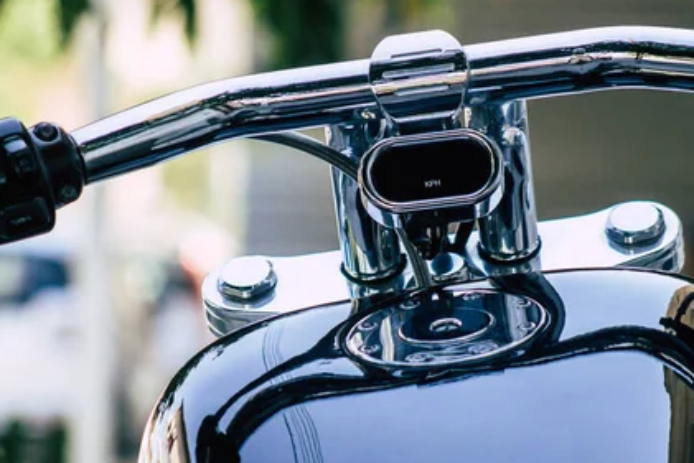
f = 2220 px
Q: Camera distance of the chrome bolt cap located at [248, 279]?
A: Close to 162.6cm.
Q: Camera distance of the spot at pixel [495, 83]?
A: Close to 148.3cm.
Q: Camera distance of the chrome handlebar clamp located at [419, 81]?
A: Close to 145.3cm.
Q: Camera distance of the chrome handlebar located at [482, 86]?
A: Close to 148.2cm.
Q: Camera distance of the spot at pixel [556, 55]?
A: Close to 148.5cm.
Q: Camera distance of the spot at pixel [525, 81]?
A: Close to 148.7cm.
